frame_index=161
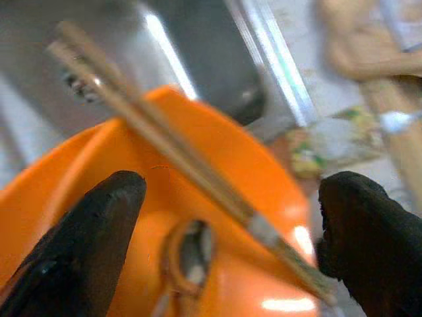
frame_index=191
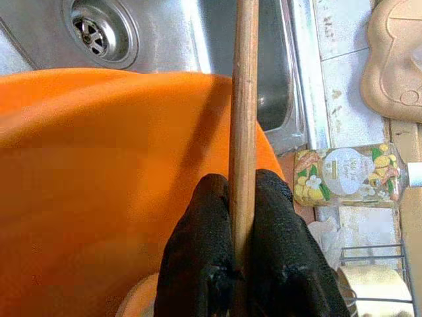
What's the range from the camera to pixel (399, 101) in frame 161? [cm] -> 43.2 cm
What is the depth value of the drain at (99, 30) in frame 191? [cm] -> 33.5 cm
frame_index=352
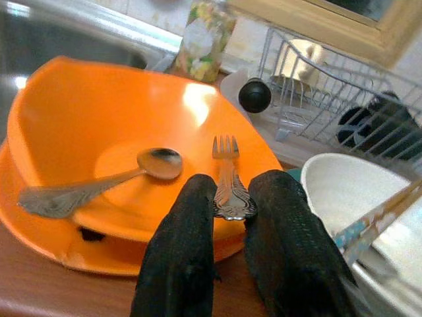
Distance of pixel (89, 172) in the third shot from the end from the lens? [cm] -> 9.8 cm
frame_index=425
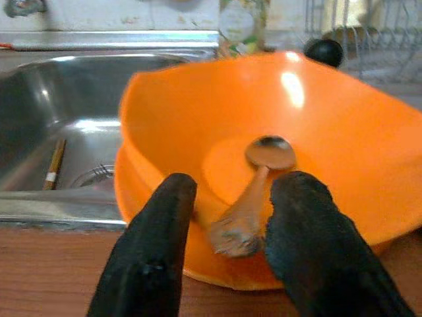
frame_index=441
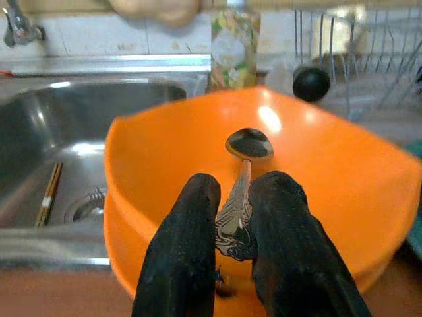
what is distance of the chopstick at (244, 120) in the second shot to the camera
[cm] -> 7.9 cm
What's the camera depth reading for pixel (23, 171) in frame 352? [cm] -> 12.8 cm
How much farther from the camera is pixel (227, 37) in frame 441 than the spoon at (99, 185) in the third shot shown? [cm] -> 27.1 cm
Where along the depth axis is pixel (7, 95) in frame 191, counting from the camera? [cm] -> 7.0 cm
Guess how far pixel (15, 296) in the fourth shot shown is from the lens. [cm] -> 15.5 cm
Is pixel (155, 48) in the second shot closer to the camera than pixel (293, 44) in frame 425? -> Yes
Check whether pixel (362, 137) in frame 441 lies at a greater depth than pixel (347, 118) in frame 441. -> No
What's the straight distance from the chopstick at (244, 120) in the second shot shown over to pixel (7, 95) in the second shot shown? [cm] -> 6.5 cm
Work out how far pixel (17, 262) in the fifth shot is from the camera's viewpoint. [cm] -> 19.1 cm
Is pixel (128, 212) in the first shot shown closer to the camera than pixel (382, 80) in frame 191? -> Yes
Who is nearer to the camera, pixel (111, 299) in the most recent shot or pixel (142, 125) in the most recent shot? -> Pixel (111, 299) in the most recent shot
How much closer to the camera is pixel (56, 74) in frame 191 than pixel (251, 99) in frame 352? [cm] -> 29.4 cm
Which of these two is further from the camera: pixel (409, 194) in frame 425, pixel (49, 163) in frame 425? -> Pixel (49, 163) in frame 425
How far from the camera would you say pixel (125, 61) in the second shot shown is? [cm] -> 35.4 cm
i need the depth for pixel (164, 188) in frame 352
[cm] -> 22.5 cm
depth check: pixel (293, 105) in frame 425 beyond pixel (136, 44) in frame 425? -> No
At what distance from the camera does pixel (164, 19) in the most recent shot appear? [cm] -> 51.6 cm
